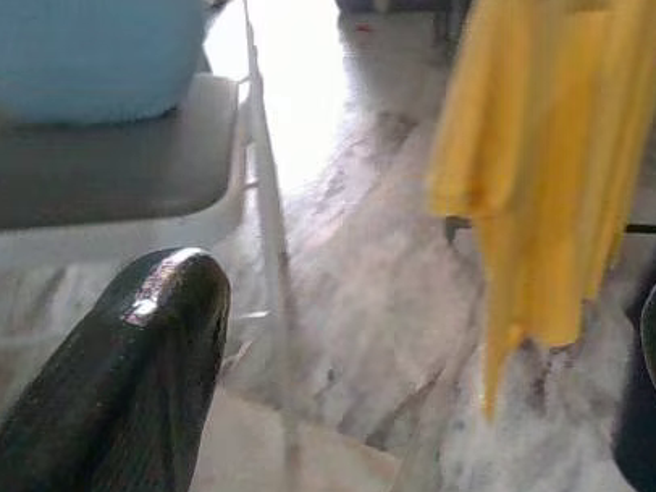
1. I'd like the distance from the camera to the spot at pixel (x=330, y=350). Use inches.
40.4
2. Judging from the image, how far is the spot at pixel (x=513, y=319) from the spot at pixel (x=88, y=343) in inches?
28.1
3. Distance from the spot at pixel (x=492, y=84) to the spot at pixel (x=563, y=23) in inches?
3.4
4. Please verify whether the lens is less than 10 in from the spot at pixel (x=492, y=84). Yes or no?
no
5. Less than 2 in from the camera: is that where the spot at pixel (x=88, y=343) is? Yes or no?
no
